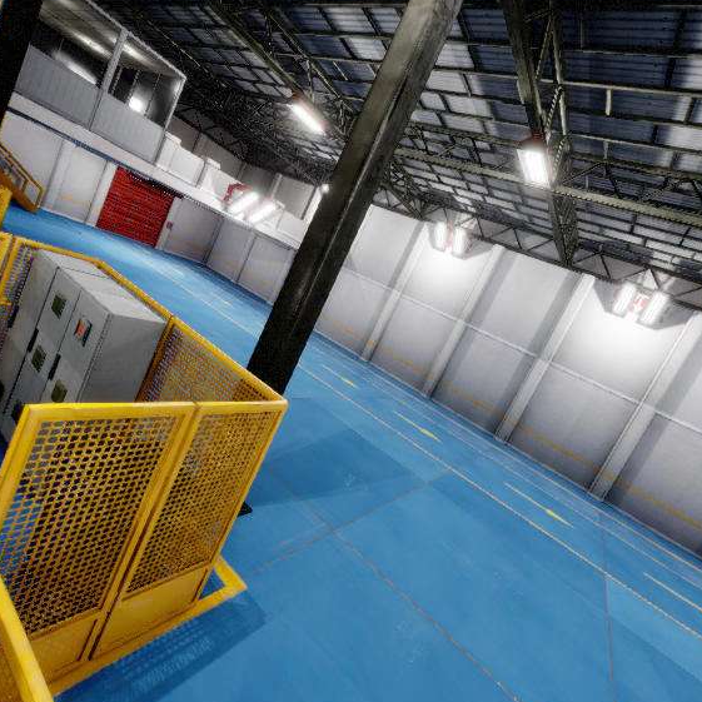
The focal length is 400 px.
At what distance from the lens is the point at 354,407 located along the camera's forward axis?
12.7 m

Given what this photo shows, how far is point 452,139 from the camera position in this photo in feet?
42.6

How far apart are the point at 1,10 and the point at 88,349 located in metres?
7.62

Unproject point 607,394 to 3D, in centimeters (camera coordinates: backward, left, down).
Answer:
(-1601, -1028, 173)

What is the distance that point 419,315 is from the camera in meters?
20.5

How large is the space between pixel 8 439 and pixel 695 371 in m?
19.5

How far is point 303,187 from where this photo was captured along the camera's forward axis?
2568cm

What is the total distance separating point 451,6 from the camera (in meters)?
4.41

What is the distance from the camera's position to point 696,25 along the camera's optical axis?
5882 mm

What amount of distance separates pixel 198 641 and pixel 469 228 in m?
19.5

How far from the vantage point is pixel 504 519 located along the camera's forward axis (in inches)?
378

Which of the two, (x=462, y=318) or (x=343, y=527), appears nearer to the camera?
(x=343, y=527)

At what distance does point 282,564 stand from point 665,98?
10410 millimetres

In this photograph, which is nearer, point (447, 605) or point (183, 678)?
point (183, 678)

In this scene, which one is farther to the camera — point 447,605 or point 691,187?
point 691,187

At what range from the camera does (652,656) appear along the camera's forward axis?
689 cm

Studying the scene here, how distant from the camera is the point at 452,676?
15.1 ft

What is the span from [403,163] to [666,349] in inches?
504

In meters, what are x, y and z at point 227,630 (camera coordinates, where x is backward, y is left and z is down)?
(-3.91, 1.18, 2.66)

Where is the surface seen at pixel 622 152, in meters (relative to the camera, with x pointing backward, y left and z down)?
(-9.63, -6.66, -4.88)

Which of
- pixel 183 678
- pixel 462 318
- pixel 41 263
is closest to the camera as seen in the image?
pixel 183 678

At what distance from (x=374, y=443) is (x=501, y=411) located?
9706 millimetres

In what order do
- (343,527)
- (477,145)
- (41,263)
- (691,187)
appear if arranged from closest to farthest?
(41,263)
(343,527)
(691,187)
(477,145)
